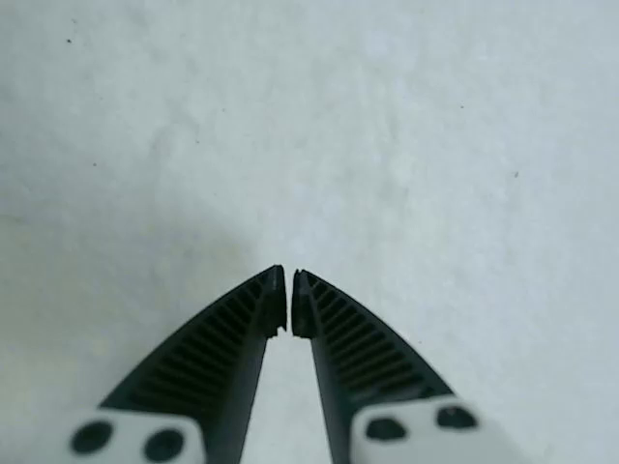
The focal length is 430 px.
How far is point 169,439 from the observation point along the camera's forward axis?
0.073m

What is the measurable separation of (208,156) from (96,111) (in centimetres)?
3.7

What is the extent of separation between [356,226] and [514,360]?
76mm

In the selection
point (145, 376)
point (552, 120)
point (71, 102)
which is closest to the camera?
point (145, 376)

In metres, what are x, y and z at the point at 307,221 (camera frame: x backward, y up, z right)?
(-0.150, 0.004, -0.004)

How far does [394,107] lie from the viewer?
15.5cm

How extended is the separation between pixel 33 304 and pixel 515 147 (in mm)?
172

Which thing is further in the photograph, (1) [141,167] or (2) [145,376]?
(1) [141,167]

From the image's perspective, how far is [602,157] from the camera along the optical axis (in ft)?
0.544

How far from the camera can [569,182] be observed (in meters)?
0.164

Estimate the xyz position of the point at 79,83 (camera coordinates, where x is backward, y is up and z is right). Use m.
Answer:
(-0.139, 0.047, -0.076)

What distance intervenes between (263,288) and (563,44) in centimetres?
14.4

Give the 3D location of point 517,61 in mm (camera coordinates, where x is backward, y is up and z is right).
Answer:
(-162, 63, 73)

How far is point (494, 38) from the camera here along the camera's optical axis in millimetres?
160

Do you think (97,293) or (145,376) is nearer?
(145,376)

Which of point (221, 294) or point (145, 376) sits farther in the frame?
point (221, 294)

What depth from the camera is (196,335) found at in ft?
0.325

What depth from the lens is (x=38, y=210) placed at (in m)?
0.137

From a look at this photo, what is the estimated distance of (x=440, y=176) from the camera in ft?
0.514

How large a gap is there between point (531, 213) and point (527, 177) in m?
0.013

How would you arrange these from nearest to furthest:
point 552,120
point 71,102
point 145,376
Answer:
point 145,376 < point 71,102 < point 552,120

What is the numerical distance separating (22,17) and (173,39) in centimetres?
4.7

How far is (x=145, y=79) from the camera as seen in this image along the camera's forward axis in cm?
14.2
